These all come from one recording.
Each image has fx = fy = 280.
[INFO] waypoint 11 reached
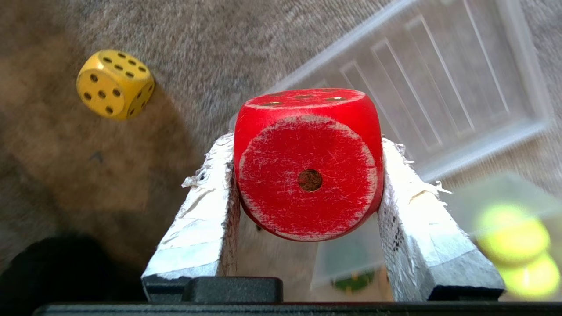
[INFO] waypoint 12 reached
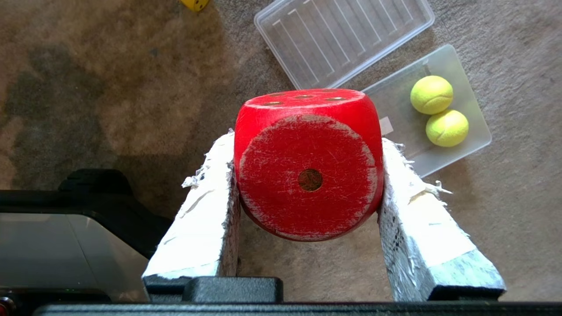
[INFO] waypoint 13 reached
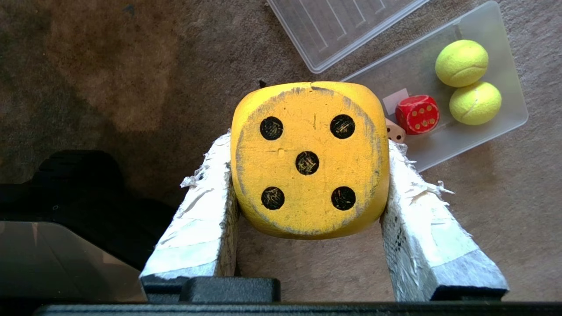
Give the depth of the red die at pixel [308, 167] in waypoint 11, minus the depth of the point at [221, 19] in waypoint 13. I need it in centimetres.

-33.6 cm

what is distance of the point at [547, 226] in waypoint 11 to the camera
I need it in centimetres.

28.9 cm

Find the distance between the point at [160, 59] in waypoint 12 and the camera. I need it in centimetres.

51.8 cm

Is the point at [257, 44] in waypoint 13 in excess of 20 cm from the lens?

yes

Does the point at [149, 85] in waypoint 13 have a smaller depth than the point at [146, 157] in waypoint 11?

no

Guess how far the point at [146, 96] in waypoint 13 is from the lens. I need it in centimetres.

47.1 cm

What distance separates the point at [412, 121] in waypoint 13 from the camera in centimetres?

42.1 cm

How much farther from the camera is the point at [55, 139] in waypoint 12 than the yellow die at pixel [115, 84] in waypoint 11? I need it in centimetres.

29.2 cm

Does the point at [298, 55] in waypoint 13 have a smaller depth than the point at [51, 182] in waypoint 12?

yes

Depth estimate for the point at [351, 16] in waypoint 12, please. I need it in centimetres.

49.6 cm

